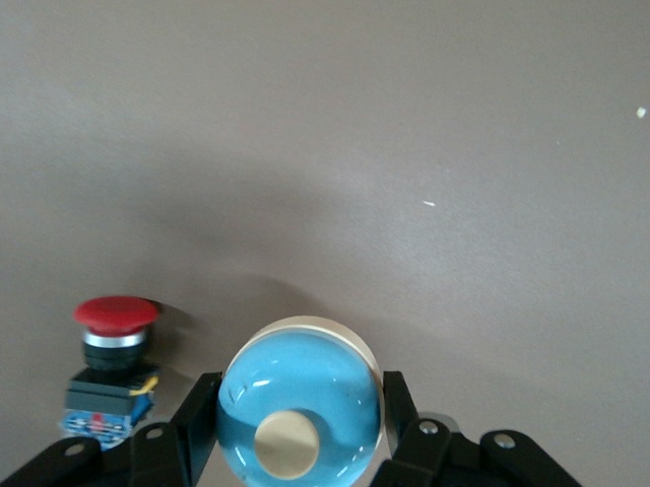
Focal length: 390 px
Depth estimate for point (353, 236), please. Roughly is fine. Answer in a sentence.

It's 22cm away.

i need the depth for point (55, 236)
Roughly is fine. Tell me briefly.

22cm, roughly.

What's the distance to point (317, 117) from the camera position? Roughly is fine. Tell me briefly.

About 22cm from the camera.

